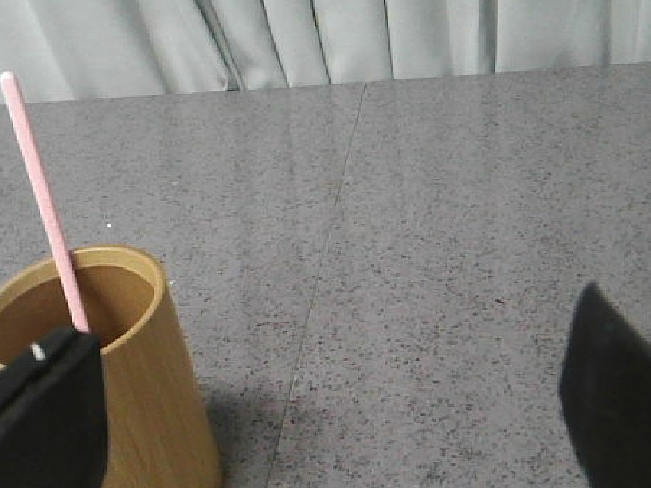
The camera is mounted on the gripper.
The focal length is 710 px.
> If the pink chopstick near <42, 201> were picked up and set down at the bamboo holder near <156, 426>, which way would it have moved across the image: left or right?
right
> From the pink chopstick near <42, 201>, which vertical direction in the image leads to the bamboo holder near <156, 426>? Say up or down.
down
